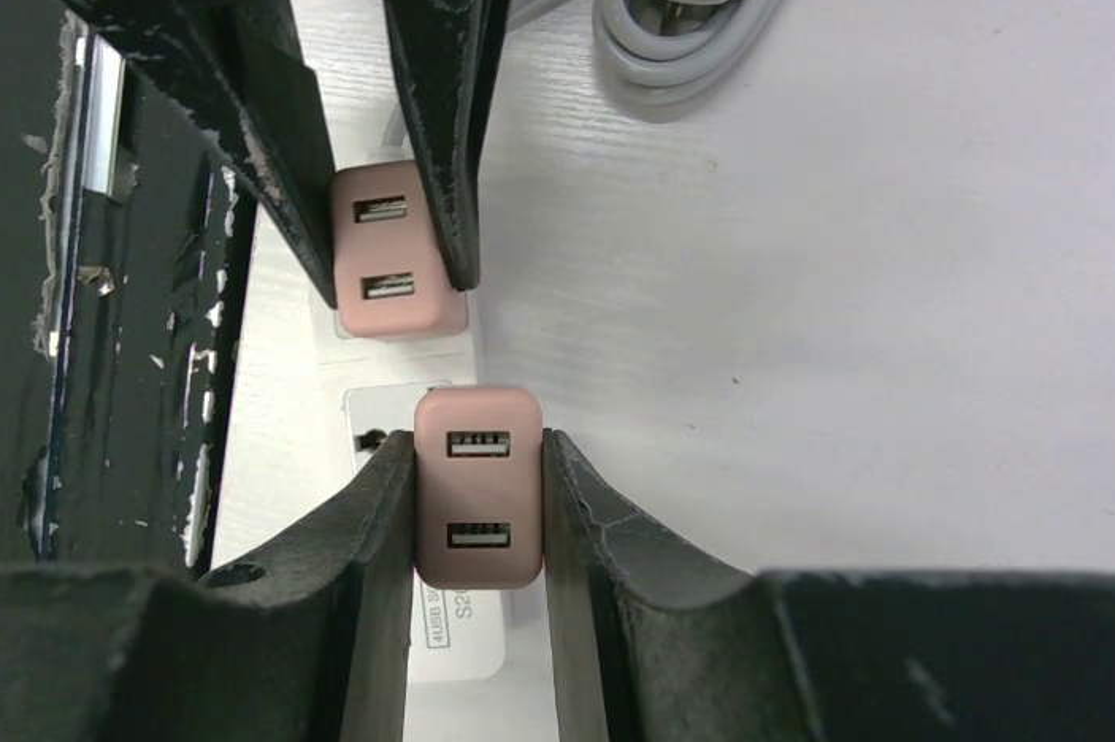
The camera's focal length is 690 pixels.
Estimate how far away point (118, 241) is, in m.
0.248
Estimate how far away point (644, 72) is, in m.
0.208
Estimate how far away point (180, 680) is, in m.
0.038
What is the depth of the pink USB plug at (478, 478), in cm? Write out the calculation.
Actual span ~ 4.0 cm
Edges: (478, 387), (478, 589)
Span in the image = 589 - 387 = 202 px
Distance from the camera = focal length * actual span / span in the image = 690 * 4.0 / 202 = 13.7 cm
